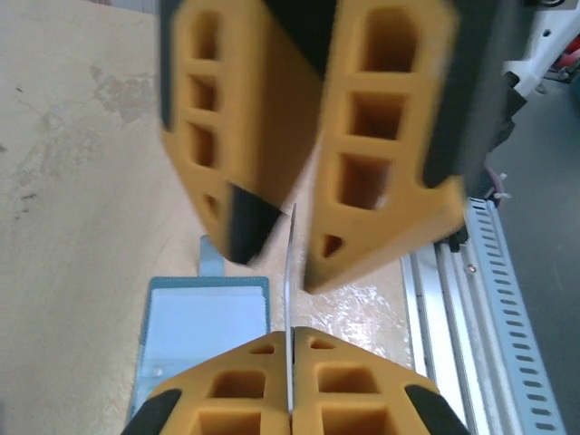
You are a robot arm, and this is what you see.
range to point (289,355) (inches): 3
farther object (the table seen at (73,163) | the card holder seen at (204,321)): table
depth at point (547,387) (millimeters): 317
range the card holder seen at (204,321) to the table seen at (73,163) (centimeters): 22
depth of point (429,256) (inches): 15
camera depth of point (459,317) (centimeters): 34
